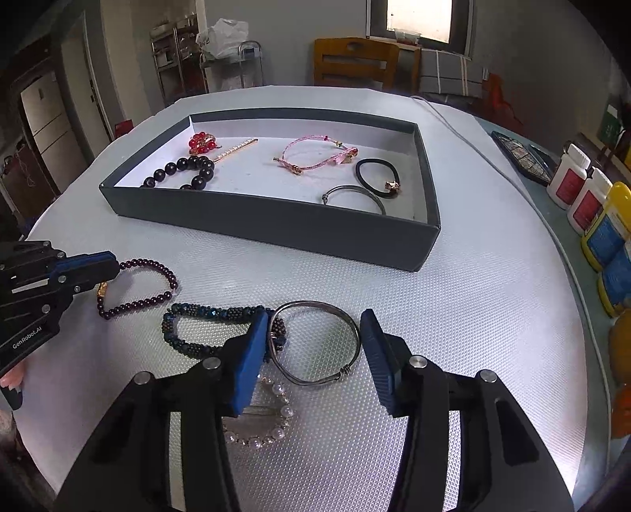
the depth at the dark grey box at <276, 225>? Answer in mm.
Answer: ~145 mm
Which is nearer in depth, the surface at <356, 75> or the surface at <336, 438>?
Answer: The surface at <336, 438>
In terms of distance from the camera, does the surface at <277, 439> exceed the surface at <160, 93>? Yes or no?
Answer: No
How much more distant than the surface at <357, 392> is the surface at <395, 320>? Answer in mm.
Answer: ~23 mm
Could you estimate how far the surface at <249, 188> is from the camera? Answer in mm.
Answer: ~201 mm
